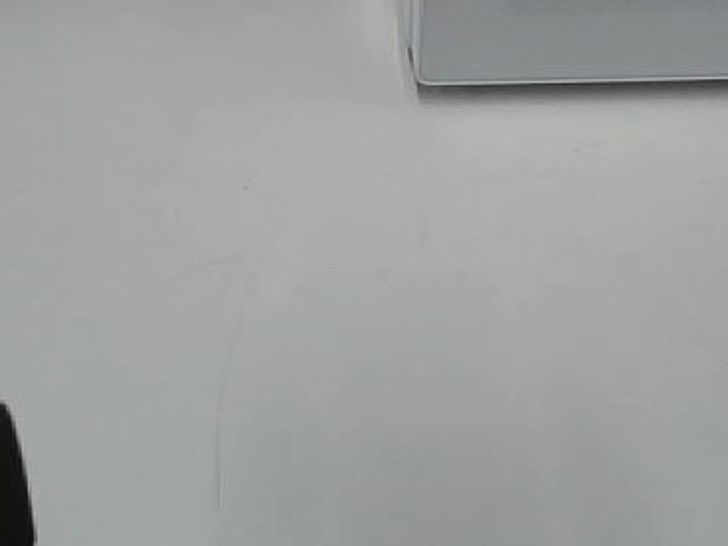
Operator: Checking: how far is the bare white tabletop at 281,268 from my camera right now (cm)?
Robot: ~46.8 cm
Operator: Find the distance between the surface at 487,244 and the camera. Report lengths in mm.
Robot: ~475 mm
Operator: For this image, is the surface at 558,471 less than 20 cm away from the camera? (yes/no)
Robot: no
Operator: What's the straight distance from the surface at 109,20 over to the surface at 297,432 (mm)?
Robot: ~305 mm
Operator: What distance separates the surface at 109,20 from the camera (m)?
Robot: ~0.588 m
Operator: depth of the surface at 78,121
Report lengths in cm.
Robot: ~53.3 cm
